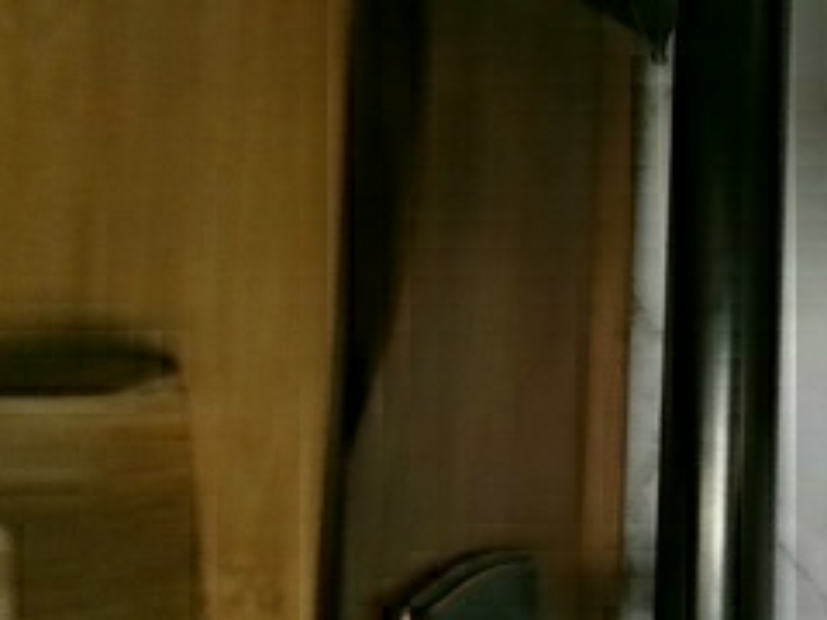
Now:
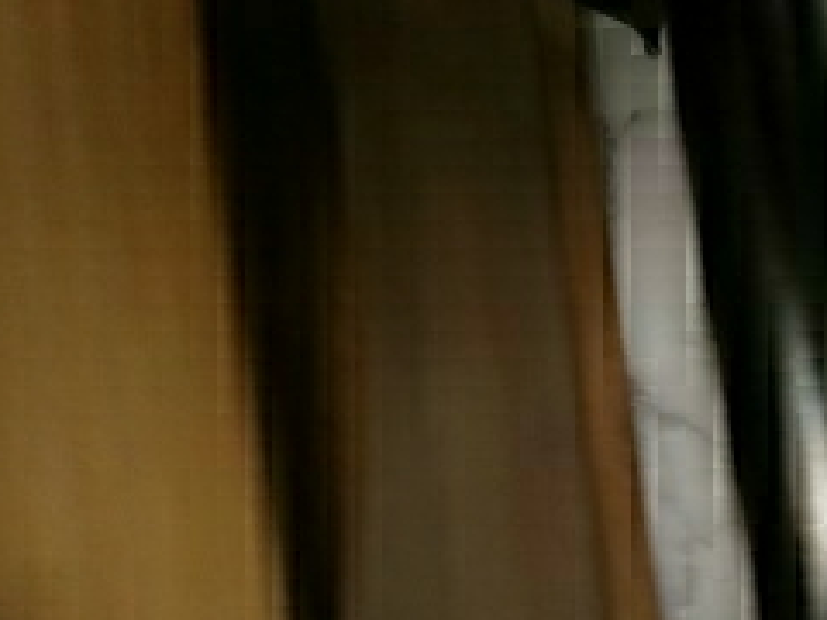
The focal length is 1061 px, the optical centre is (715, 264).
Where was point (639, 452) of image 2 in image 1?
[630, 352]
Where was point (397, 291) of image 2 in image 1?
[444, 177]
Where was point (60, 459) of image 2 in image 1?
[207, 238]
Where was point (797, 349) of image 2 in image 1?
[714, 259]
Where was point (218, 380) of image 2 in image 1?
[311, 201]
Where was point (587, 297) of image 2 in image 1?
[606, 221]
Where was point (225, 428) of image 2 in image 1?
[311, 232]
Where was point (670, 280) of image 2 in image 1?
hidden
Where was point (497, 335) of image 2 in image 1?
[520, 229]
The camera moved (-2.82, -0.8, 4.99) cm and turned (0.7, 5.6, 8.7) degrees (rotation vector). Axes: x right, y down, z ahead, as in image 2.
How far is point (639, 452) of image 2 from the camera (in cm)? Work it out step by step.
Same point in image 1: (630, 352)
Lens distortion: small
Without the rotation = (630, 352) rotated by (-0.7, -5.6, -8.7) degrees = (540, 386)
Disparity in x = 540 − 639 = -99 px
Pixels from centre = 540 − 715 = -175 px
Depth = (focal length × move right − pixels from centre × move ahead) ÷ disparity = (1061 × (-2.82) − (-175) × 4.99) ÷ (-99) = (-2992.02 − (-873.25)) ÷ (-99) = -2118.77 ÷ (-99) = 21.4 cm
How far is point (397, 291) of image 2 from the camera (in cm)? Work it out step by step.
Same point in image 1: (444, 177)
Lens distortion: small
Without the rotation = (444, 177) rotated by (-0.7, -5.6, -8.7) degrees = (321, 239)
Disparity in x = 321 − 397 = -76 px
Pixels from centre = 321 − 715 = -394 px
Depth = (focal length × move right − pixels from centre × move ahead) ÷ disparity = (1061 × (-2.82) − (-394) × 4.99) ÷ (-76) = (-2992.02 − (-1966.06)) ÷ (-76) = -1025.96 ÷ (-76) = 13.5 cm
